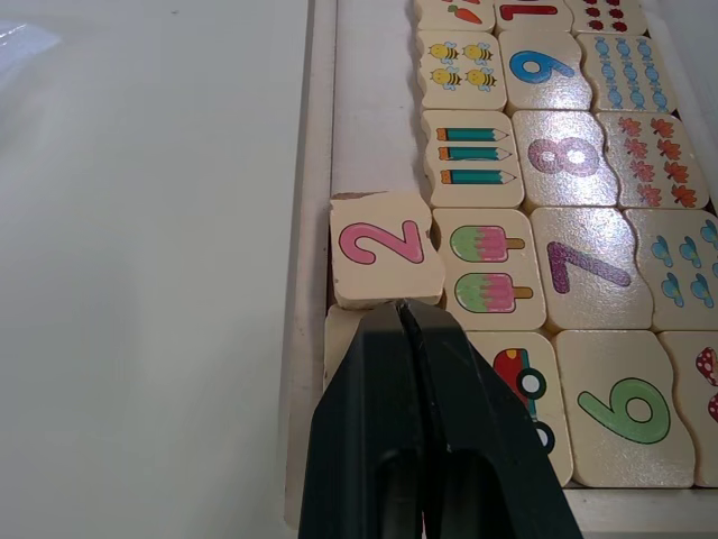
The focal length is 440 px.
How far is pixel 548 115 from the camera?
0.457 ft

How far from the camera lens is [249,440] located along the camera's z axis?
0.336ft

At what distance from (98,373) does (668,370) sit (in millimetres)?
140

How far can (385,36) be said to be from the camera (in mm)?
157

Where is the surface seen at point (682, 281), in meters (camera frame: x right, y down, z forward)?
(0.086, 0.003, 0.117)

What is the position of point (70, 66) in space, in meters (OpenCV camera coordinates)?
(-0.100, -0.069, 0.151)

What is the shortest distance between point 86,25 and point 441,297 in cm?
16.0

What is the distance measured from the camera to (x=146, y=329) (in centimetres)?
11.4

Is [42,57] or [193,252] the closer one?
[193,252]

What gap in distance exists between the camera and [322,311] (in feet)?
0.374

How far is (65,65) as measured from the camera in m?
0.151

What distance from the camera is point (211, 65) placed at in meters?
0.152

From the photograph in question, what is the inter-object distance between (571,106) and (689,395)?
9.1 centimetres

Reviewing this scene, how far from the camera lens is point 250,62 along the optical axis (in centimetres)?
15.3

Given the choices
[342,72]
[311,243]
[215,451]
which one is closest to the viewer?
[215,451]

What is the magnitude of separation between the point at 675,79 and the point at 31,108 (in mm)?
217

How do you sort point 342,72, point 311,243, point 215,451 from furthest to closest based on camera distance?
point 342,72, point 311,243, point 215,451

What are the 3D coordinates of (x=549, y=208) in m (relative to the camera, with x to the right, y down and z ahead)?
(0.054, -0.017, 0.125)

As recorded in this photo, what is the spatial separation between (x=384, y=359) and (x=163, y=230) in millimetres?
83

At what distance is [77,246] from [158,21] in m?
0.092

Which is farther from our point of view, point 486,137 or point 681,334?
point 486,137

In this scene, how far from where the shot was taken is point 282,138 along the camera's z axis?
139 mm

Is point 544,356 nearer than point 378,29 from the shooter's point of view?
Yes
